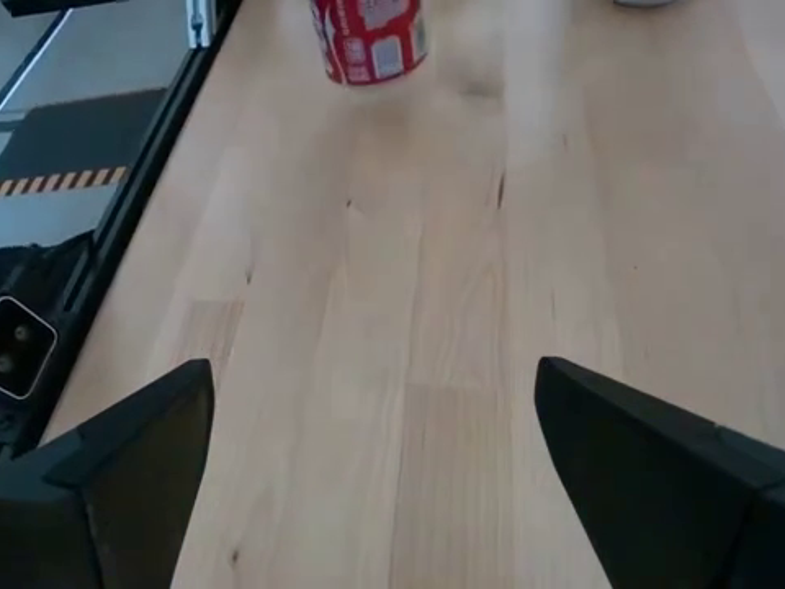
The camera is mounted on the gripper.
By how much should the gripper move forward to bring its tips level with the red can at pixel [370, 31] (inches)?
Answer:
10.6 inches
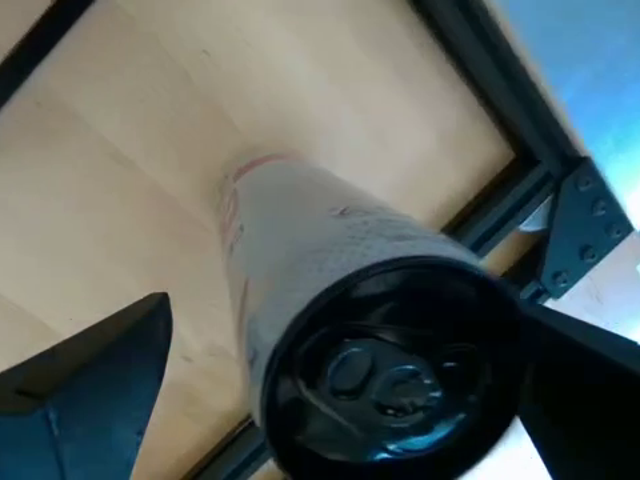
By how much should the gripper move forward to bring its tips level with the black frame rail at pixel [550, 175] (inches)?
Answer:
5.3 inches
